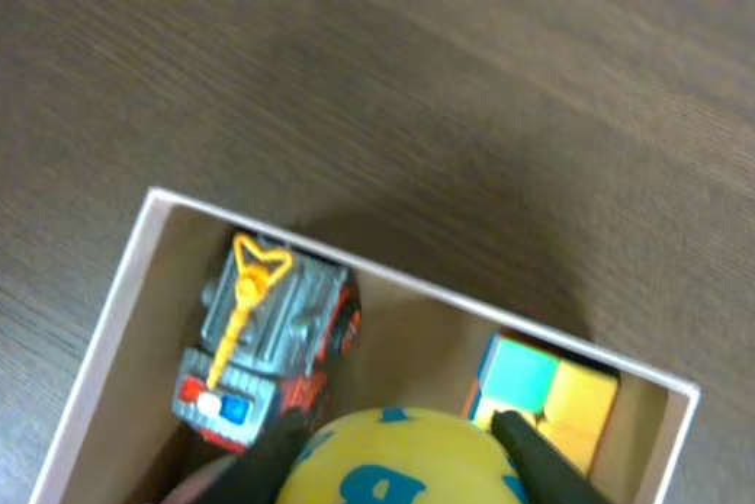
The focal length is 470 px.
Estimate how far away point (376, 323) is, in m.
0.251
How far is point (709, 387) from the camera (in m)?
0.233
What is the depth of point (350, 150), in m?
0.262
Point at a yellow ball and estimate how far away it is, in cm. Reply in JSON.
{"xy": [397, 464], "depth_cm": 6.5}
